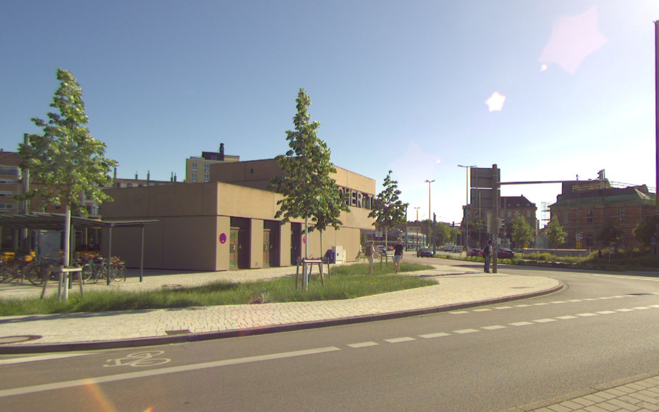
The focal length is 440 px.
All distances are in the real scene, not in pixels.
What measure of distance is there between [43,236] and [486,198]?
24.7 meters

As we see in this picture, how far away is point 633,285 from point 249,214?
1919cm

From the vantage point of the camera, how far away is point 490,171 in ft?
85.0

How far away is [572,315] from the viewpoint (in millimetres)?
8415

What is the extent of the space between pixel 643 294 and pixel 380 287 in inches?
300

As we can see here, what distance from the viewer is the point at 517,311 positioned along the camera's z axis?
9.00m

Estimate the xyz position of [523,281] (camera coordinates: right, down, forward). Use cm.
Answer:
(727, 271, 1606)

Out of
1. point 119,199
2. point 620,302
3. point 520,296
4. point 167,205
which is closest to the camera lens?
point 620,302

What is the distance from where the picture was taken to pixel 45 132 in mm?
11701

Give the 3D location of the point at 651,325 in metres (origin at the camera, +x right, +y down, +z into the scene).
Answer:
(5.51, 1.97, 7.17)

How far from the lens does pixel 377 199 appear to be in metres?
26.1

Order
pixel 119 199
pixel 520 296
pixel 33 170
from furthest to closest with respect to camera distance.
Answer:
pixel 119 199 > pixel 520 296 > pixel 33 170

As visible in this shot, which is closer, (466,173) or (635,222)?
(466,173)

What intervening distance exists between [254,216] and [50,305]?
16079 mm

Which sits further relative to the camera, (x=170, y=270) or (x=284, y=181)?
(x=170, y=270)

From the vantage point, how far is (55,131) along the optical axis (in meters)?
11.3

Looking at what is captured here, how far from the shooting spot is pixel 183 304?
10.8 metres

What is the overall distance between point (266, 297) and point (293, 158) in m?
4.53

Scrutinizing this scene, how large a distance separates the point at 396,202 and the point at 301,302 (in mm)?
16623

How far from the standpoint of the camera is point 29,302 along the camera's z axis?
35.8ft

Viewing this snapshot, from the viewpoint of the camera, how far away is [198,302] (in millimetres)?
11234

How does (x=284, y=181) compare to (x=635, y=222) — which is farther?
(x=635, y=222)

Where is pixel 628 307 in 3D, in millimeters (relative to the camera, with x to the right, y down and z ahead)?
(6691, 2184, 9428)
